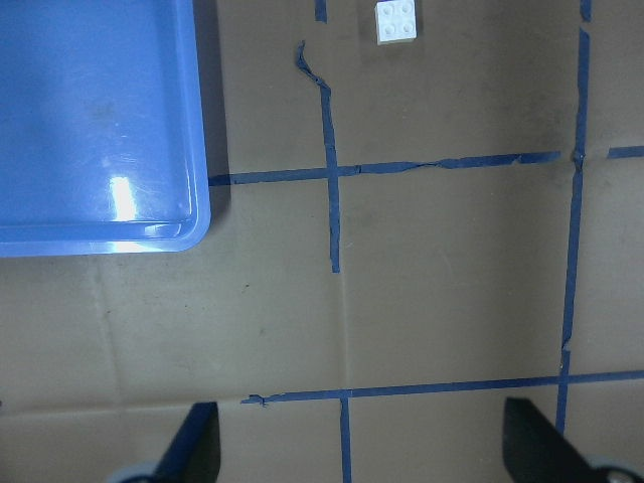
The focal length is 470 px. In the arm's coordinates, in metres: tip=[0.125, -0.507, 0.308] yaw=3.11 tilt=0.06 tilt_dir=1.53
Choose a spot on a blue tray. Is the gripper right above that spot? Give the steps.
Blue tray: at (104, 175)
Spot straight below the gripper: (336, 245)
Error right in the picture ≈ -0.224 m
Error up in the picture ≈ 0.076 m
Picture right, in the arm's axes = (cos(yaw), sin(yaw)) = (cos(3.11), sin(3.11)) = (-1.000, 0.032)
Picture up, in the arm's axes = (-sin(yaw), cos(yaw)) = (-0.032, -1.000)
Move = error right × picture right + error up × picture up = -0.224 × (-1.000, 0.032) + 0.076 × (-0.032, -1.000) = (0.222, -0.083) m
Target = tip + move = (0.125, -0.507) + (0.222, -0.083) = (0.347, -0.590) m
Length of the move = √(0.222² + (-0.083)²) = 0.237 m
Lined up (within 0.02 m)? 0.237 ≥ 0.02, so no
